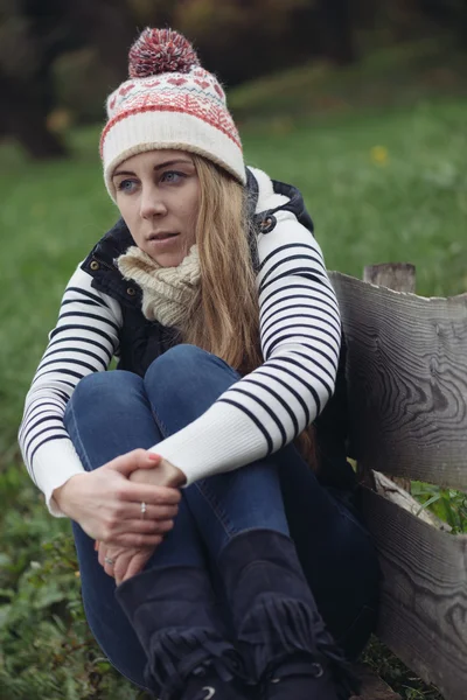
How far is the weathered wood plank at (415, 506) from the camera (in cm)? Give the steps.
Endpoints: (373, 479), (451, 531)
True size ≈ 21.5 cm
Apparent size = √((451 − 373)² + (531 − 479)²) = 94 px
Focal length ≈ 1150 px
Distance = focal length × true size / apparent size = 1150 × 21.5 / 94 = 263.0 cm
